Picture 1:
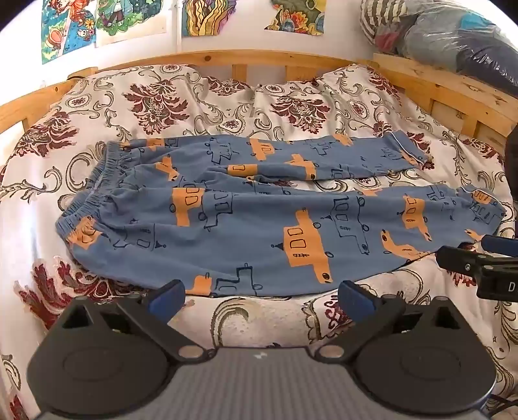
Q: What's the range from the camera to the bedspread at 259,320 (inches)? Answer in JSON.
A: {"estimate_in": 6.3}
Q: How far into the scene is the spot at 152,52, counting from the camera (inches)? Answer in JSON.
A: {"estimate_in": 24.2}
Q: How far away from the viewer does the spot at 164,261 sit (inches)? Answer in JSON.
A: {"estimate_in": 8.3}
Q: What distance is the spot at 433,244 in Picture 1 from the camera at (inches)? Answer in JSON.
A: {"estimate_in": 10.7}
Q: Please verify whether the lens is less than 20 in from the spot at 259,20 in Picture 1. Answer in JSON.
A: {"estimate": false}
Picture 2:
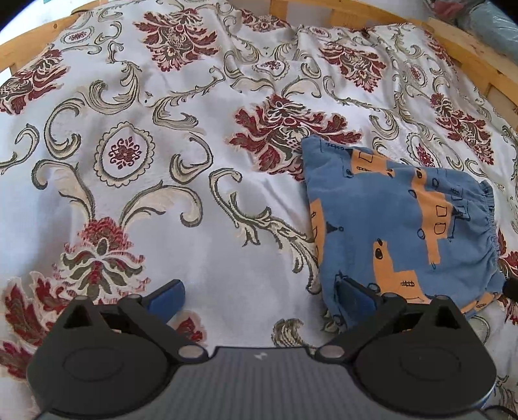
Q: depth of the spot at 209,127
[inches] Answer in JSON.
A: {"estimate_in": 10.3}
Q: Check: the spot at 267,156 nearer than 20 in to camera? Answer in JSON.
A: {"estimate": true}
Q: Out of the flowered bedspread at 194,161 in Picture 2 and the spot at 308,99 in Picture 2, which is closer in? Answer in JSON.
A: {"estimate": "flowered bedspread at 194,161 in Picture 2"}
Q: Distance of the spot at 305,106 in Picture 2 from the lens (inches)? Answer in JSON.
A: {"estimate_in": 12.9}
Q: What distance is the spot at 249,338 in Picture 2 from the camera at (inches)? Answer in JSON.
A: {"estimate_in": 5.4}
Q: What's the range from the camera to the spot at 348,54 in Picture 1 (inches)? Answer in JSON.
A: {"estimate_in": 30.7}
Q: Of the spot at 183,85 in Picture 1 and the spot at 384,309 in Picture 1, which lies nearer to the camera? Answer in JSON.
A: {"estimate": "spot at 384,309 in Picture 1"}
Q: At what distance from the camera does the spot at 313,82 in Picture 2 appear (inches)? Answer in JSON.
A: {"estimate_in": 13.9}
